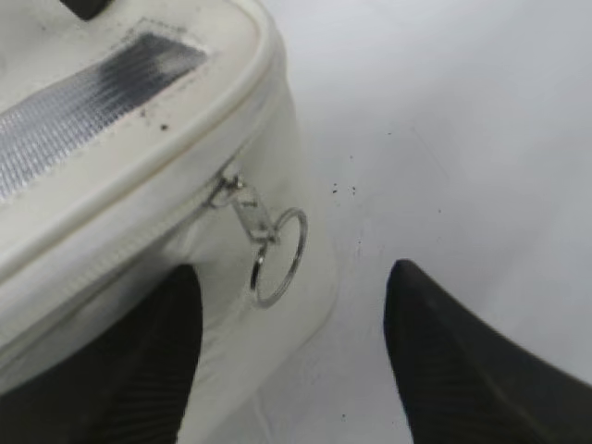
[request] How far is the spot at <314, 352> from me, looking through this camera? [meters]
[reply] It's roughly 0.201 meters from the lens.
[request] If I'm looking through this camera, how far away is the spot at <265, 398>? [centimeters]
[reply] About 19.7 centimeters from the camera.
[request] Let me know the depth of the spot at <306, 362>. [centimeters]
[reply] It's 20.0 centimeters away.
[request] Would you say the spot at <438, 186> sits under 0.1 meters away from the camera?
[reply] Nope.
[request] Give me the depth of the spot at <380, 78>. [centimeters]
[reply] Estimated at 25.6 centimeters.
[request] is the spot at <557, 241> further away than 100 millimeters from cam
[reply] Yep.
